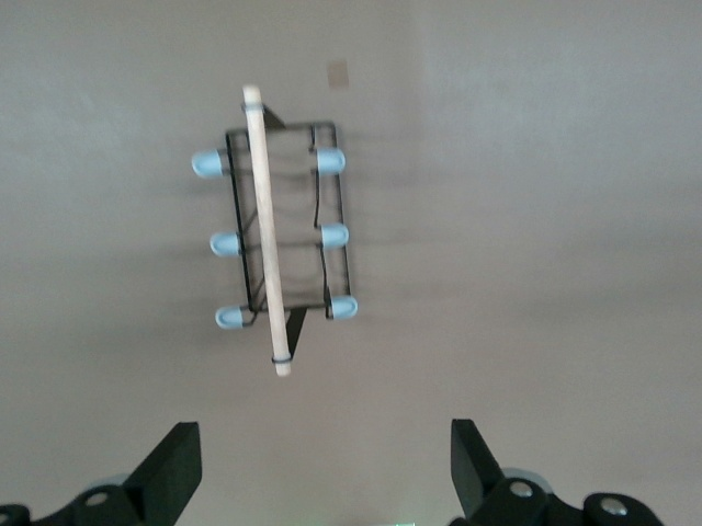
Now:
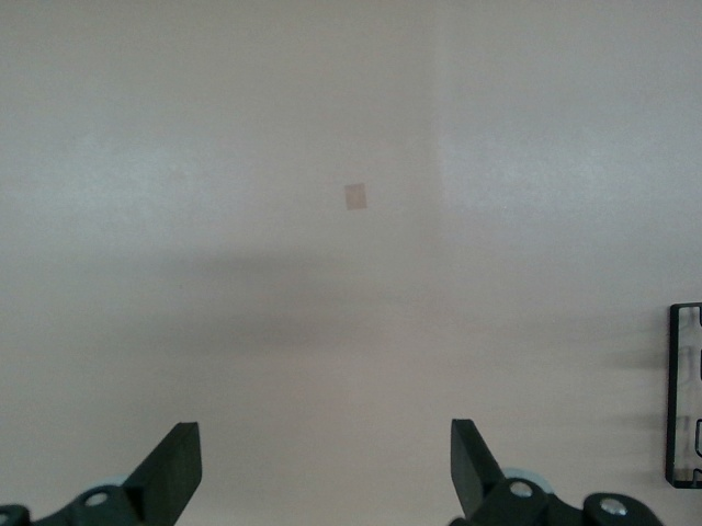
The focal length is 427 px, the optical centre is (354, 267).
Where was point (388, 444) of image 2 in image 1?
[377, 327]
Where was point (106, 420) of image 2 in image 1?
[83, 325]
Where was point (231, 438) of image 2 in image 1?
[219, 334]
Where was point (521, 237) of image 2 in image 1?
[500, 113]
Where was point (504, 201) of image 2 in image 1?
[483, 77]
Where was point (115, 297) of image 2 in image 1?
[84, 192]
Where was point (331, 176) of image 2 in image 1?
[312, 53]
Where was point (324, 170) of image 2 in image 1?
[304, 46]
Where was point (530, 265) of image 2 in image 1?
[508, 142]
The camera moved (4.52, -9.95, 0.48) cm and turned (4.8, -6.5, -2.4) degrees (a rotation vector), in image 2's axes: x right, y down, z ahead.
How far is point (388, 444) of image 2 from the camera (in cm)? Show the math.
In image 1: (377, 327)
Lens distortion: small
With the camera's turn undone = (377, 327) rotated by (-4.8, 6.5, 2.4) degrees = (423, 367)
Disparity in y = 367 - 444 = -77 px
Pixels from centre = 367 - 267 = 100 px
Depth = (focal length * move down - pixels from centre * move ahead) / disparity = (427 * (-9.95) - 100 * 0.48) / (-77) = (-4248.65 - 48) / (-77) = -4296.65 / (-77) = 55.8 cm
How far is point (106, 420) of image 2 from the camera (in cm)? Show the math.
In image 1: (83, 325)
Lens distortion: small
With the camera's turn undone = (83, 325) rotated by (-4.8, 6.5, 2.4) degrees = (141, 347)
Disparity in y = 347 - 420 = -73 px
Pixels from centre = 347 - 267 = 80 px
Depth = (focal length * move down - pixels from centre * move ahead) / disparity = (427 * (-9.95) - 80 * 0.48) / (-73) = (-4248.65 - 38.4) / (-73) = -4287.05 / (-73) = 58.7 cm
